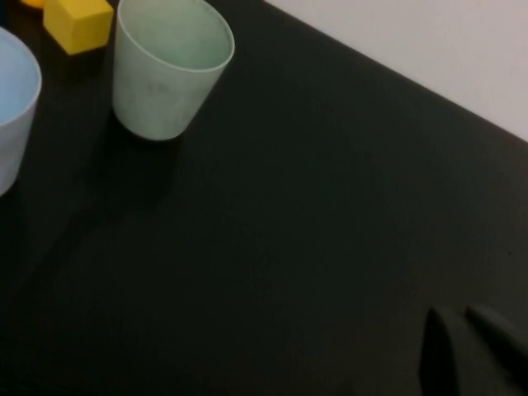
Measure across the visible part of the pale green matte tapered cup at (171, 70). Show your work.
Real span ~ 8.0 cm
Edge pixels: (113, 70), (223, 70)
Apparent span = 223 - 113 = 110 px
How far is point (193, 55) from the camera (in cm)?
38.4
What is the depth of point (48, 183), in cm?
33.0
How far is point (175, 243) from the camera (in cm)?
34.6
